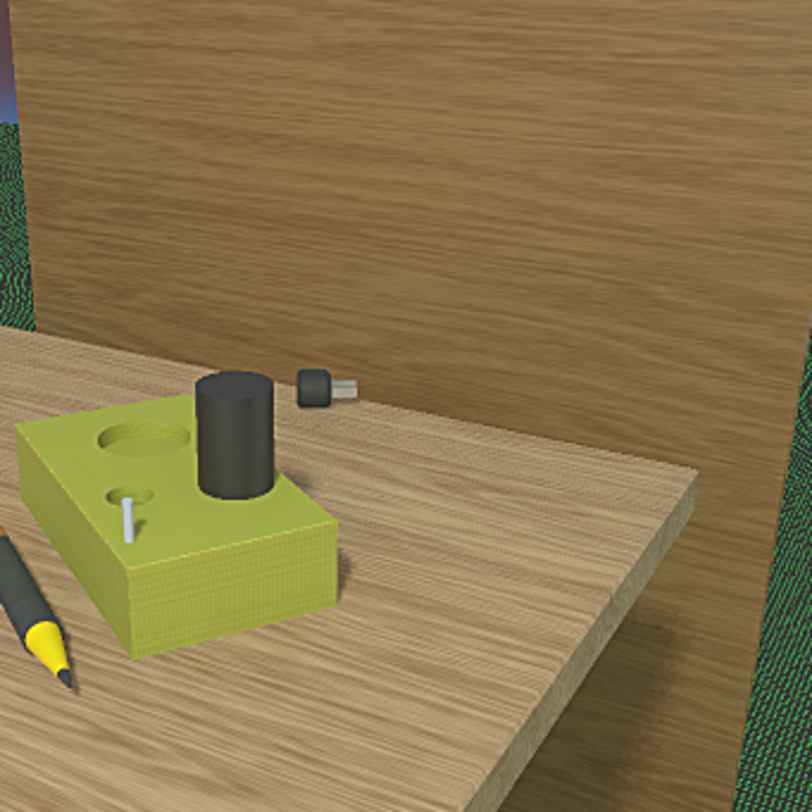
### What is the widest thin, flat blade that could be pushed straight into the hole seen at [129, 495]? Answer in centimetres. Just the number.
2.3

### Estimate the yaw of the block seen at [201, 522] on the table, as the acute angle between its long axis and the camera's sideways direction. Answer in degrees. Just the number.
59

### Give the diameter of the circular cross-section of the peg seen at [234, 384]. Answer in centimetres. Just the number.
3.7

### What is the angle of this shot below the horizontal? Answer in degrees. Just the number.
22

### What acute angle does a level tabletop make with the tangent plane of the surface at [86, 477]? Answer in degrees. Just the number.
0

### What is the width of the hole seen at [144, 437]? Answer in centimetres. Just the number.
4.9

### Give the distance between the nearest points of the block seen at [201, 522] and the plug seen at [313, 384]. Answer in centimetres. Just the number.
10.2

